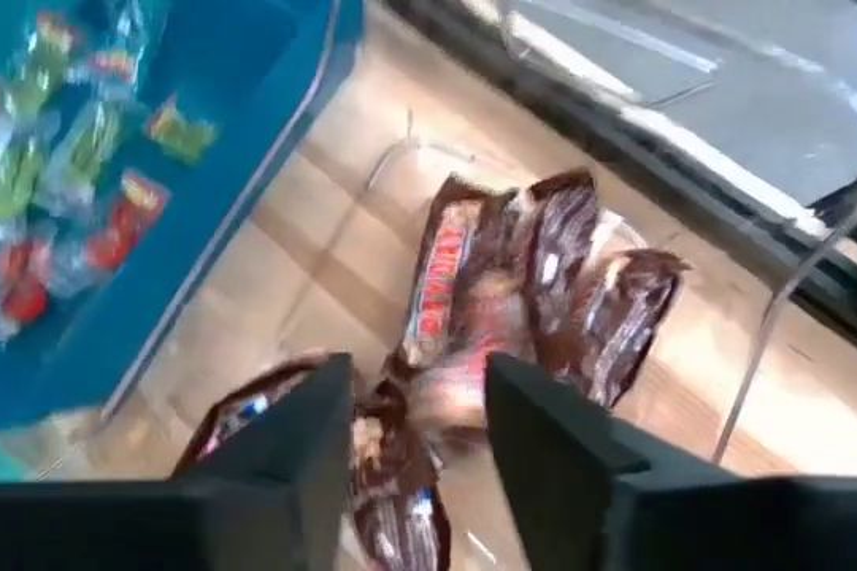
Estimate the gripper-frame move that brings the fingertips to the blue bin near (x=34, y=159). In millimetres, please. Left by 188 mm, up by 24 mm and forward by 173 mm
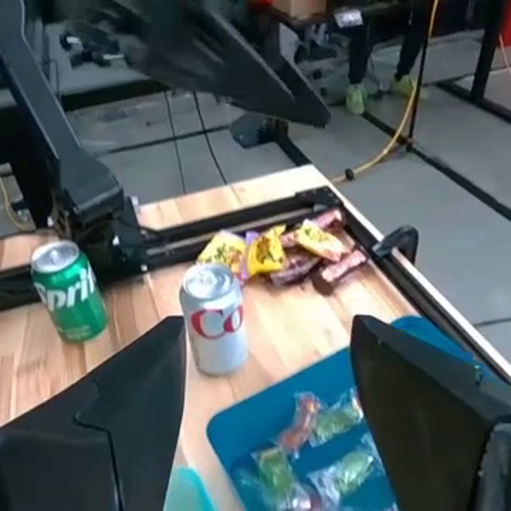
Estimate the gripper-frame move that brings the fingertips to the blue bin near (x=328, y=449). In millimetres, please. Right by 81 mm, down by 270 mm and forward by 249 mm
